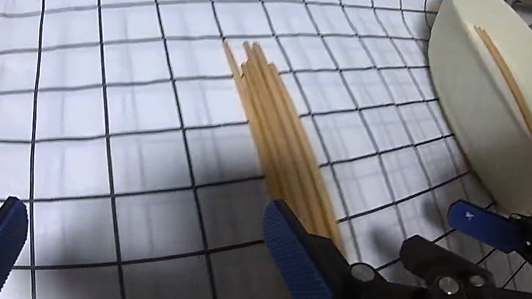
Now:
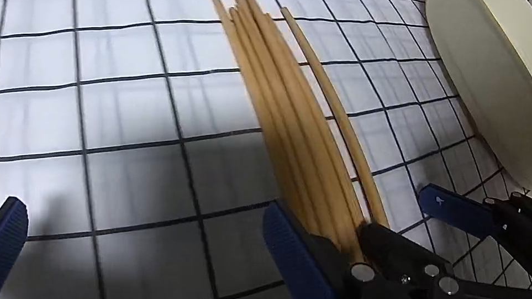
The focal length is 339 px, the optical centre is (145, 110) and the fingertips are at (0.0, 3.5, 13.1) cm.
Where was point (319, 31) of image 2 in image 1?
[321, 82]
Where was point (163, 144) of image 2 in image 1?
[179, 190]
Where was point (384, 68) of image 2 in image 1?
[382, 114]
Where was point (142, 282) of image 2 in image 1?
out of view
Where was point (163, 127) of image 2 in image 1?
[179, 174]
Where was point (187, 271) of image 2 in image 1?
[194, 294]
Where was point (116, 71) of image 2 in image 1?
[139, 124]
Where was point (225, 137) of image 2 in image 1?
[232, 184]
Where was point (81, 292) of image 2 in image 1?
out of view
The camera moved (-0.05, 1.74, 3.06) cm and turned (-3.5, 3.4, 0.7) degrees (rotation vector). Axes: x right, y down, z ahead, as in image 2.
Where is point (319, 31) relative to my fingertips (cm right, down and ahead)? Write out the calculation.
Same point in image 1: (321, 82)
Lens distortion: too large to triangulate
Depth ≈ 21.2 cm
Right of the camera ≈ 12.2 cm
Down from the camera ≈ -5.6 cm
Offset = (right, down, depth) - fingertips = (12.2, -5.6, 21.2) - (0.0, 3.5, 13.1) = (12.2, -9.1, 8.1) cm
If I closed now, would that point be between the fingertips? no
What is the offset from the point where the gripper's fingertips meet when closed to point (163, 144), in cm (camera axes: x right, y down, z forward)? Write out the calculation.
Same point in image 1: (179, 190)
Lens distortion: small
Corrected for the turn = (179, 190) rotated by (3.5, -3.4, -0.7) degrees = (159, 168)
Disparity in y = 168 - 144 = 24 px
Pixels from centre = 168 - 110 = 58 px
Depth = (focal length * move down - pixels from centre * move ahead) / disparity = (339 * 1.74 - 58 * 3.06) / 24 = (589.86 - 177.48) / 24 = 412.38 / 24 = 17.2 cm
Right of the camera = (x - centre x) * depth / focal length = (163 - 145) * 17.2 / 339 = 0.9 cm
Down from the camera = (y - centre y) * depth / focal length = (144 - 110) * 17.2 / 339 = 1.7 cm
Offset = (right, down, depth) - fingertips = (0.9, 1.7, 17.2) - (0.0, 3.5, 13.1) = (0.9, -1.8, 4.1) cm
If I closed now, would that point be between the fingertips? no
